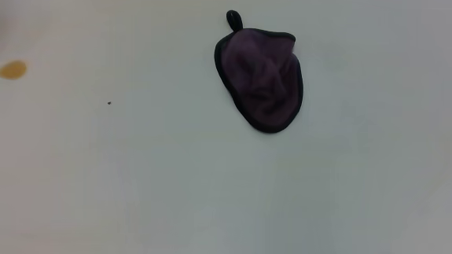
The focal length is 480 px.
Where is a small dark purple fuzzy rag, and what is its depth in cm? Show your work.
Pixel: (257, 66)
Opposite edges: (216, 58), (302, 93)
Span in pixels = √((302 − 216)² + (93 − 58)²) = 93 px
Real span ≈ 12.4 cm
Depth = focal length × real span / span in pixels = 480 × 12.4 / 93 = 64.0 cm
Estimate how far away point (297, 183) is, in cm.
54.3
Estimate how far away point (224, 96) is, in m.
0.603
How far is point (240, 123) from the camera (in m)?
0.583
